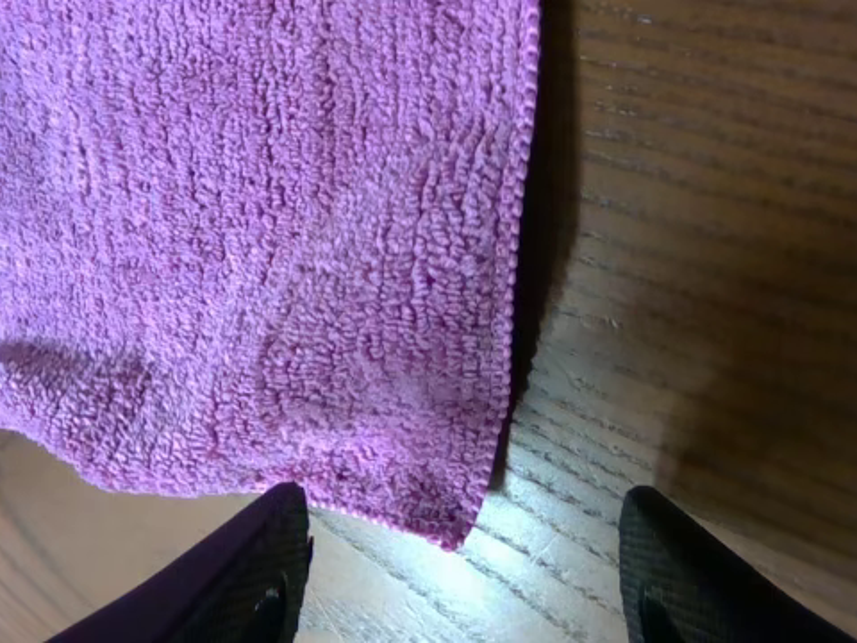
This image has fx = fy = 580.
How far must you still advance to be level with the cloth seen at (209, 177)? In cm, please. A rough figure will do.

About 6 cm.

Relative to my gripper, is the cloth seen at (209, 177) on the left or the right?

For the cloth seen at (209, 177), it's left.

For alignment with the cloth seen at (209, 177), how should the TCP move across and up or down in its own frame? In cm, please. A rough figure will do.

The gripper should go 6 cm to the left and 5 cm up.

